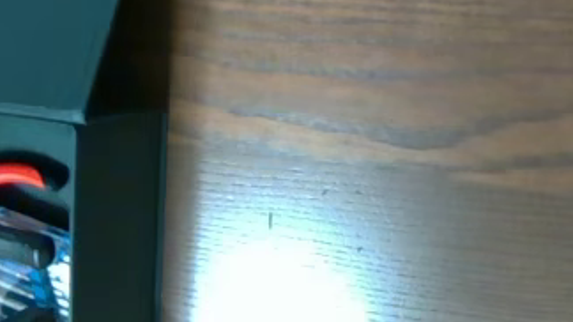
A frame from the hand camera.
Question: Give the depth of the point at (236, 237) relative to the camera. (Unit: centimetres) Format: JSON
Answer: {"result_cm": 34}

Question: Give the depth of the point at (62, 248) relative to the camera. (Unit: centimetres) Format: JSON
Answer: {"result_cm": 36}

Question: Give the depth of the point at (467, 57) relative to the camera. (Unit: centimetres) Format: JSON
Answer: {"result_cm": 29}

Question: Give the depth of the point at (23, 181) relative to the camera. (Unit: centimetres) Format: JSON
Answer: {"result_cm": 36}

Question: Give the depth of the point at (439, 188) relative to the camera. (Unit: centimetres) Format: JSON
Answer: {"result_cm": 30}

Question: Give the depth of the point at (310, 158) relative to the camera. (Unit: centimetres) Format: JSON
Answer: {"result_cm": 32}

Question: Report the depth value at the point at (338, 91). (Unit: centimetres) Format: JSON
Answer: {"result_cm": 31}

